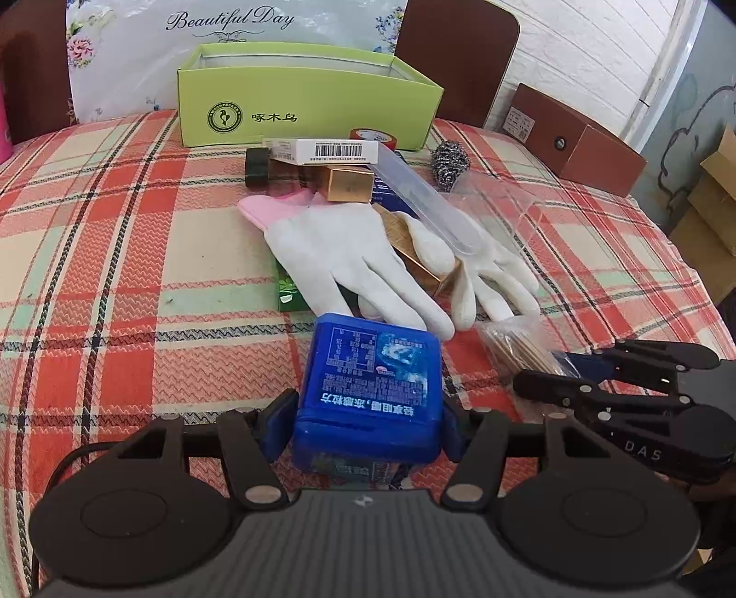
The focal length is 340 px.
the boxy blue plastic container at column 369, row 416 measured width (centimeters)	5.0
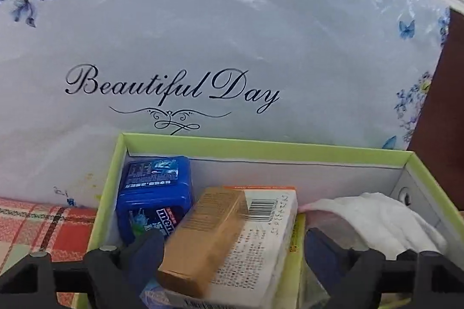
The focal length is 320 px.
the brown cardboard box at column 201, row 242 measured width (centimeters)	3.7
